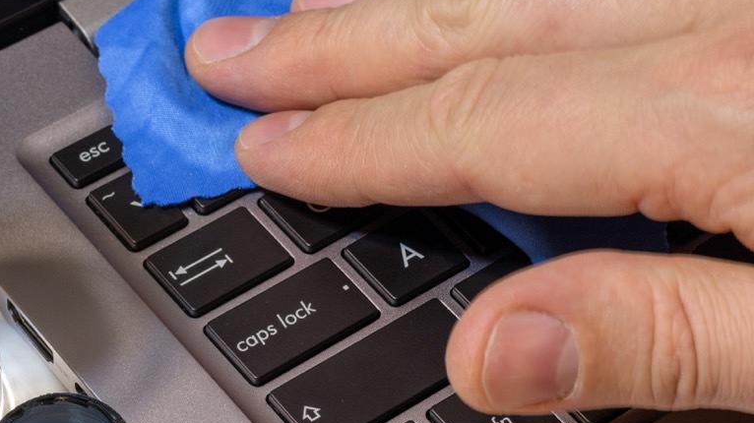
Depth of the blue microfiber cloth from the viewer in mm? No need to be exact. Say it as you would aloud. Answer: three hundred ninety-eight millimetres
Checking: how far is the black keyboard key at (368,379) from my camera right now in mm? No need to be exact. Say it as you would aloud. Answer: three hundred sixty-six millimetres
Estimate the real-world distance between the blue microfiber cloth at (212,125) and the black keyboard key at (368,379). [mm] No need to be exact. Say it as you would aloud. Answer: sixty-one millimetres
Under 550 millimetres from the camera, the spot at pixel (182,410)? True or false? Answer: true
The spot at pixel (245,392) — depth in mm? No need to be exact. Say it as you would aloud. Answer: three hundred sixty-six millimetres
